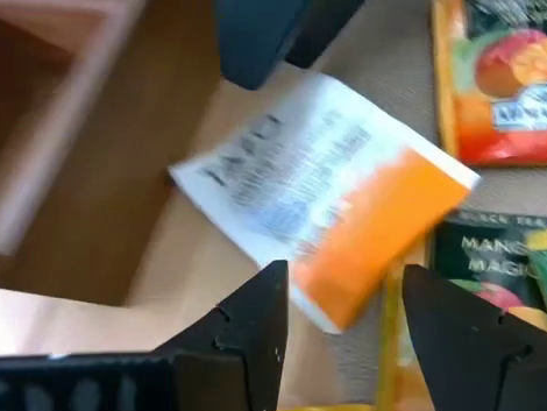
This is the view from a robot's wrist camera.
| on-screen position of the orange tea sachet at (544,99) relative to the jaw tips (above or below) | above |
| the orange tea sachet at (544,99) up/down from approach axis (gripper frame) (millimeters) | up 49 |
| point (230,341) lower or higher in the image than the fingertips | lower |
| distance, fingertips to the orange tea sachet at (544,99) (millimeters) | 84 |
